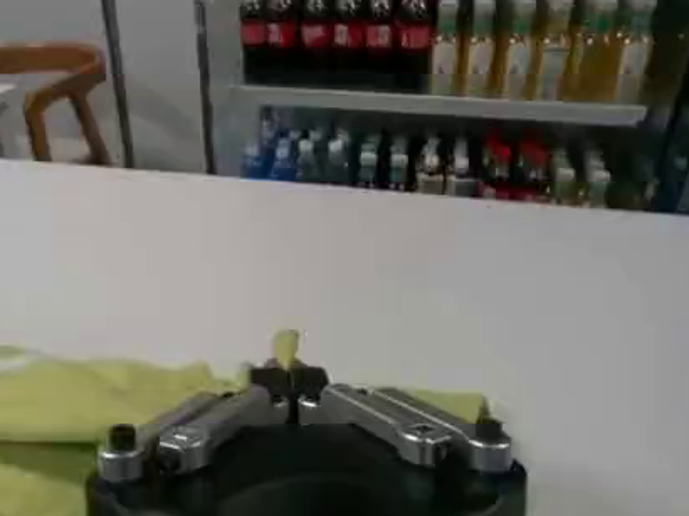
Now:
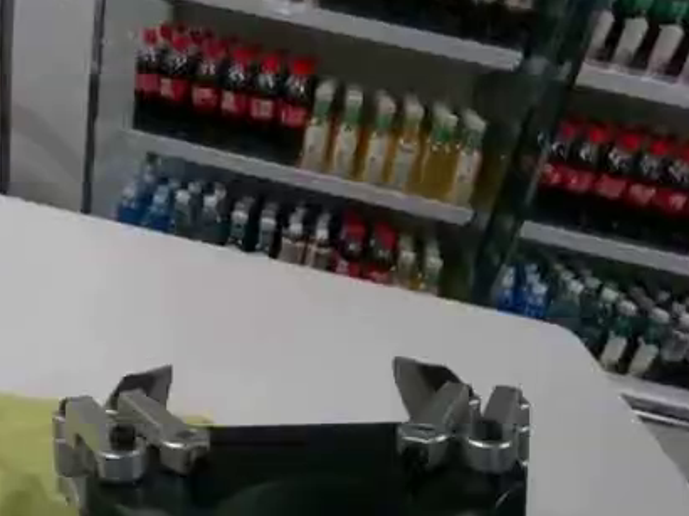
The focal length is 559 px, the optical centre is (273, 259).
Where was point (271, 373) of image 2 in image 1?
[458, 330]
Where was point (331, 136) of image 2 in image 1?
[462, 52]
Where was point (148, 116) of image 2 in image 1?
[259, 68]
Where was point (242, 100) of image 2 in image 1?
[357, 30]
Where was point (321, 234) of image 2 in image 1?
[461, 163]
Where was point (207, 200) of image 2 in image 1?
[332, 146]
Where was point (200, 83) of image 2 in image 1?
[309, 21]
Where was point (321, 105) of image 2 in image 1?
[446, 18]
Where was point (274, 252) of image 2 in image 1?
[409, 190]
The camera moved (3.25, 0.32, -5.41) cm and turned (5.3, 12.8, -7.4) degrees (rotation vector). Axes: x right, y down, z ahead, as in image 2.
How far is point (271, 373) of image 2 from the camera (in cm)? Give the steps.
Match in image 1: (458, 330)
Lens distortion: small
Without the rotation = (458, 330) rotated by (-5.3, -12.8, 7.4) degrees = (316, 394)
Disparity in x = 316 − 271 = 45 px
Pixels from centre = 316 − 273 = 43 px
Depth = (focal length × move right − pixels from centre × move ahead) / disparity = (559 × 3.25 − 43 × (-5.41)) / 45 = (1816.75 − (-232.63)) / 45 = 2049.38 / 45 = 45.5 cm
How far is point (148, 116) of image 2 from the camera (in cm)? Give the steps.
Match in image 1: (259, 68)
Lens distortion: small
Without the rotation = (259, 68) rotated by (-5.3, -12.8, 7.4) degrees = (155, 112)
Disparity in x = 155 − 148 = 7 px, too small to triangulate
Estimated depth ≈ 140.0 cm
